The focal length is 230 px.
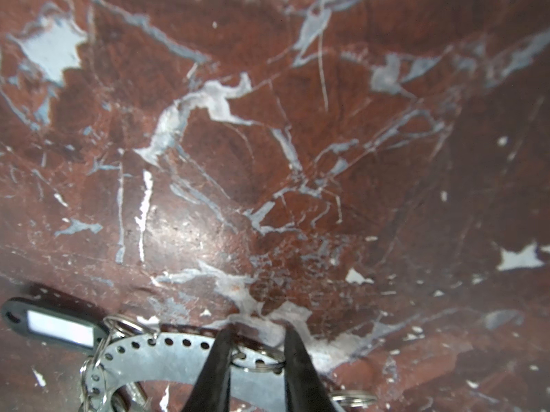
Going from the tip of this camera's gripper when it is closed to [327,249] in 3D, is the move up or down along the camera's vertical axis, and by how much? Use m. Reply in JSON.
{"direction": "up", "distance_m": 0.037}

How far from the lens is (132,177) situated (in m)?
0.08

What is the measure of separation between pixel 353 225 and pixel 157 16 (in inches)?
3.21

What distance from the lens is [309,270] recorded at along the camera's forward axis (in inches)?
3.38

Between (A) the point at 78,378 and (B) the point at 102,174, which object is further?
(A) the point at 78,378

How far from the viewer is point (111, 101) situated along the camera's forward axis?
0.07 m

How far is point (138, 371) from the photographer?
10.3 cm

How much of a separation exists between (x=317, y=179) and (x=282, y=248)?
0.085ft

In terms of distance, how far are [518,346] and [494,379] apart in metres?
0.02

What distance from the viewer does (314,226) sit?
80 millimetres

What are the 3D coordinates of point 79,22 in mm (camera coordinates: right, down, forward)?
(-56, -49, 62)

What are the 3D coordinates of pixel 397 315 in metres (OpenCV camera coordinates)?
(0.045, 0.038, 0.090)

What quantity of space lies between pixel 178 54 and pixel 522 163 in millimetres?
101

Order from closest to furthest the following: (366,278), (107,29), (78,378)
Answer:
1. (107,29)
2. (366,278)
3. (78,378)

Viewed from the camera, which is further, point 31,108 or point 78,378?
point 78,378

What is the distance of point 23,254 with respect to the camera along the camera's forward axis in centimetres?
9.0

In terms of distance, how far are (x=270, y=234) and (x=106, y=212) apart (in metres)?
0.06

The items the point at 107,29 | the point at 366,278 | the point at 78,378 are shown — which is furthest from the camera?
the point at 78,378

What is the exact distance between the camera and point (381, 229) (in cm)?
7.9

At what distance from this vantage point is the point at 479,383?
9.9cm

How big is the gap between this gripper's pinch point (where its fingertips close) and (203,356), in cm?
2.6

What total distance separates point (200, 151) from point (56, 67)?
50mm

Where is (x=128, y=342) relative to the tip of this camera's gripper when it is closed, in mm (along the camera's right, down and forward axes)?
(-56, 5, 4)

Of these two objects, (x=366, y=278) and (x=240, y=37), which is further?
(x=366, y=278)

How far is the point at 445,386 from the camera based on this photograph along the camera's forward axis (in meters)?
0.10

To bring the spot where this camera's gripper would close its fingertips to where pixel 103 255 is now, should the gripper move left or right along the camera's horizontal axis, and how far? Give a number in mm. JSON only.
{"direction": "left", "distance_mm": 60}

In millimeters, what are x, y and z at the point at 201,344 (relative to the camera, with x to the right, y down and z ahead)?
(-33, 57, 99)
